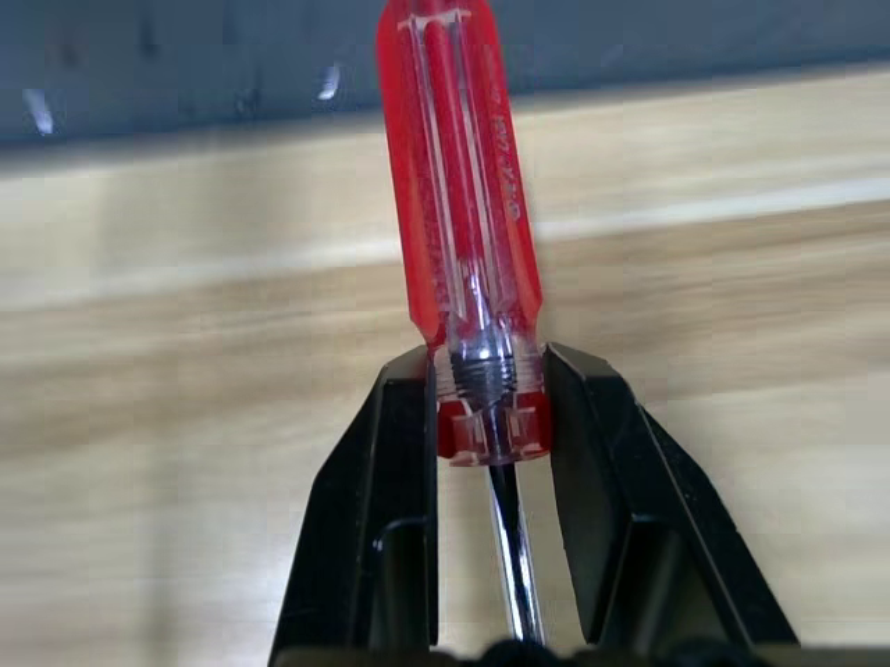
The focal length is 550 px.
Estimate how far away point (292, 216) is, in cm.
18.9
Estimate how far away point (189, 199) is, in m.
0.189
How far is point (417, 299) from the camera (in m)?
0.107
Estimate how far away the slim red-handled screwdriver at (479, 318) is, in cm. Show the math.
Real span ≈ 2.3 cm
Edges: (418, 327), (537, 311)
Apparent span = √((537 − 418)² + (327 − 311)²) = 120 px
Distance from the camera = focal length × real span ÷ apparent span = 550 × 2.3 ÷ 120 = 10.5 cm
